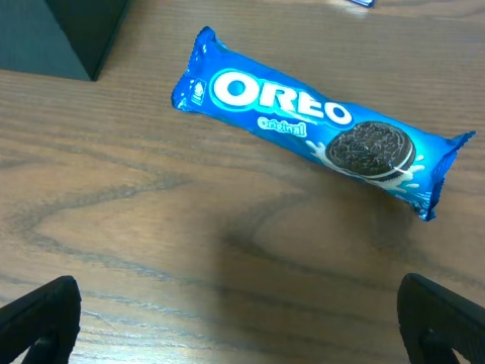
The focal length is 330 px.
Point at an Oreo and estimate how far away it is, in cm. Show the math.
Location: (318, 120)
Edges: (188, 62), (446, 174)
Size in the image = sqrt((446 - 188)**2 + (174 - 62)**2) = 281 px
Physical size ~ 17.1 cm
Distance = focal length * physical size / size in the image = 330 * 17.1 / 281 = 20.1 cm
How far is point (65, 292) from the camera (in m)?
0.091
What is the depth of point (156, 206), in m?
0.214
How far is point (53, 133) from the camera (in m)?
0.236
